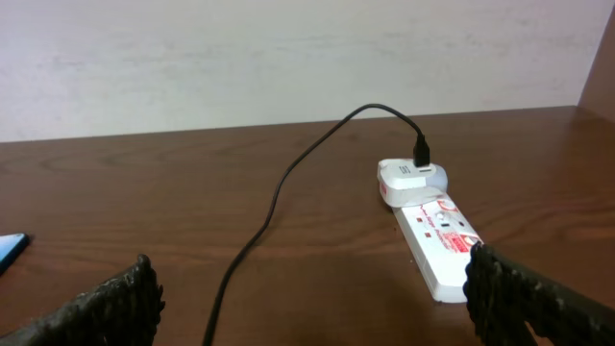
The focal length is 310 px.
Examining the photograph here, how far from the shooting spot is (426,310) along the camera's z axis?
26.4cm

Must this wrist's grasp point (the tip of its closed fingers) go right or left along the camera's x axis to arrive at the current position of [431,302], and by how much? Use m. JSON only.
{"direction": "right", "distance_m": 0.111}

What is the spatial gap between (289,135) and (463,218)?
339mm

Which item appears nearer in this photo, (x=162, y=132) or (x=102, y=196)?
(x=102, y=196)

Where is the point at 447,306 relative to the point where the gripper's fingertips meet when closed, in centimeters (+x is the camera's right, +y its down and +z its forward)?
(12.3, 8.1, 17.2)

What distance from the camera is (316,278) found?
0.30 metres

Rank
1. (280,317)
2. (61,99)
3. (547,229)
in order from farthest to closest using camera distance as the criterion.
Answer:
(61,99) → (547,229) → (280,317)

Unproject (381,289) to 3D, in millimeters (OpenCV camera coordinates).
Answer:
(70, 108, 285)

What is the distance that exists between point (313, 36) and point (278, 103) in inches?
5.43

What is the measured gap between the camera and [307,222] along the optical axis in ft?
1.21

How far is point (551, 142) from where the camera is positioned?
49.9 cm

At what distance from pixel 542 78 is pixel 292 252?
60.3cm

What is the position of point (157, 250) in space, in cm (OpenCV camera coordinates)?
(-16.3, 8.7, 34.3)

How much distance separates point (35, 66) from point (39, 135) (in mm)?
140

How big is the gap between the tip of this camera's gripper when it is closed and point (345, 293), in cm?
20.7

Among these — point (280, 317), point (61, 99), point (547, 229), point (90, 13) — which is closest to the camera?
point (280, 317)

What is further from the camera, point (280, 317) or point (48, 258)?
point (48, 258)

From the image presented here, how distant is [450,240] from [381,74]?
0.38 meters

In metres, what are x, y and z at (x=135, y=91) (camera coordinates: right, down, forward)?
(-0.316, -0.148, 0.578)

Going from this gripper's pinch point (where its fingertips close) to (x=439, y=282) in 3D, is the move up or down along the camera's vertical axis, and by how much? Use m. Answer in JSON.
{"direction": "down", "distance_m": 0.058}

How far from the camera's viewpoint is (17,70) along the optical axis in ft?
1.80

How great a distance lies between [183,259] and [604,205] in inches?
19.24

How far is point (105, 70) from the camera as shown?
0.56 metres

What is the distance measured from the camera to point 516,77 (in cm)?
59.3

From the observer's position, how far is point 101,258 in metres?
0.34

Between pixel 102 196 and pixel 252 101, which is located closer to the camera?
pixel 102 196

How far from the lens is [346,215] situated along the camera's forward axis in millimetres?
376
